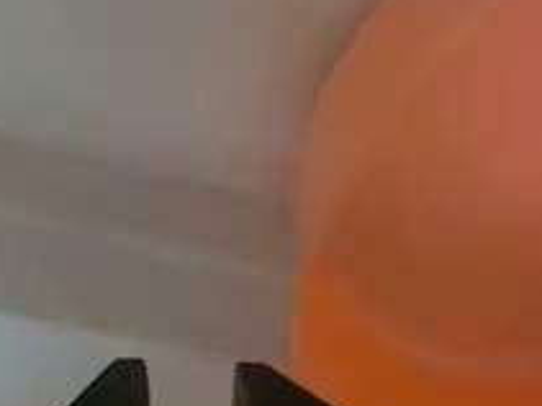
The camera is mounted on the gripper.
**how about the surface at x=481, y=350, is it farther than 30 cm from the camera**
no

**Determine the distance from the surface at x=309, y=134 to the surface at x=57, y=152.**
approximately 4.3 cm

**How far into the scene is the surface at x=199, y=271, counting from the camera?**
approximately 15.8 cm

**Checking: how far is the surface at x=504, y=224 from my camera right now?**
approximately 16.1 cm

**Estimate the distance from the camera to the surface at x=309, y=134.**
approximately 14.8 cm

